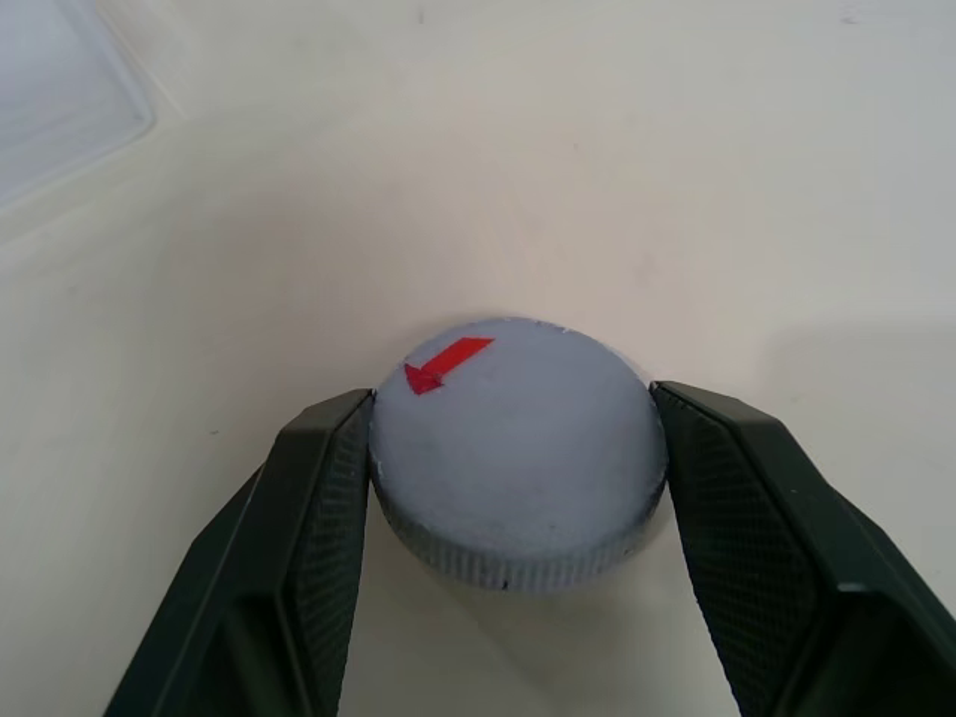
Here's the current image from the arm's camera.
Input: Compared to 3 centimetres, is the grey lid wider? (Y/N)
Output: Y
